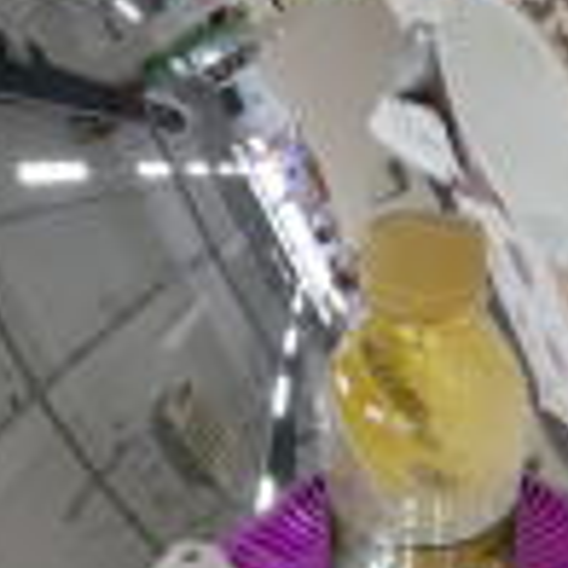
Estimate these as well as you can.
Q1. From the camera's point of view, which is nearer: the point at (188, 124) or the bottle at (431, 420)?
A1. the bottle at (431, 420)

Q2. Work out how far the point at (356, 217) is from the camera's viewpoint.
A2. about 2.2 feet

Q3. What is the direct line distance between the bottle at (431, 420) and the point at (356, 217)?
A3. about 1.9 feet

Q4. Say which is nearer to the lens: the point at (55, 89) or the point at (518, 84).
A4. the point at (518, 84)

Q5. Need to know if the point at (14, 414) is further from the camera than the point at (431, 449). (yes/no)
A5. yes

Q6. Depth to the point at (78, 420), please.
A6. about 13.5 feet

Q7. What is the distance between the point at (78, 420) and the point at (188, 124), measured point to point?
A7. about 17.7 feet

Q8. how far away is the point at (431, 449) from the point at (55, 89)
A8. about 18.4 feet

